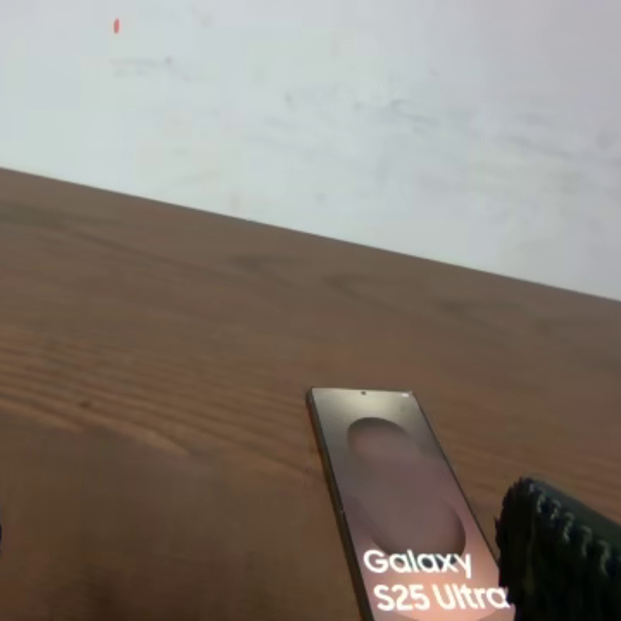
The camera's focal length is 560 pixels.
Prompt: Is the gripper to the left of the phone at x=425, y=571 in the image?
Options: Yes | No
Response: Yes

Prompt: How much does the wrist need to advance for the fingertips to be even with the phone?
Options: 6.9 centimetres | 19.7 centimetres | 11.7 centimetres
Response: 11.7 centimetres

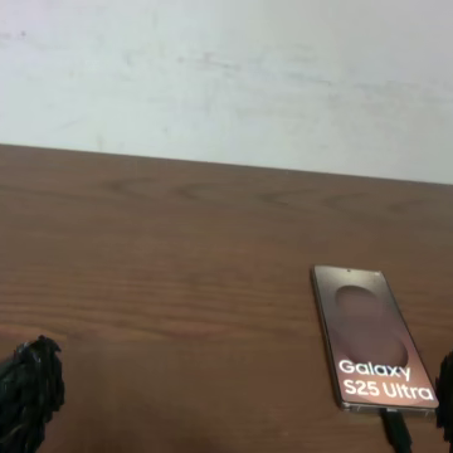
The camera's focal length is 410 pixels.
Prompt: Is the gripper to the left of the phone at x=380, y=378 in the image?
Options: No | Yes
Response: Yes

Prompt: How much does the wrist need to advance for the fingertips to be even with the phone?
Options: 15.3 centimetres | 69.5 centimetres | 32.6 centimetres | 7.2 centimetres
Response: 15.3 centimetres

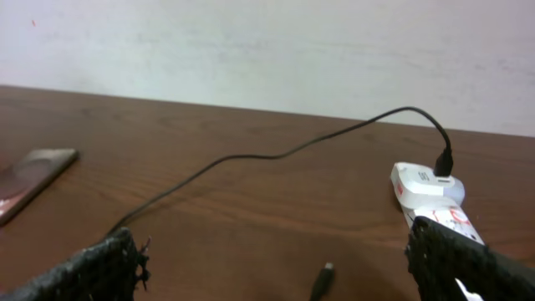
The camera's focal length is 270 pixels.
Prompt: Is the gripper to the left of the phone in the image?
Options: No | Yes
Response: No

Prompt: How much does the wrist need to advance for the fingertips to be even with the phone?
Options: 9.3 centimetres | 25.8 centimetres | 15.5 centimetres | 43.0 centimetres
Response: 25.8 centimetres

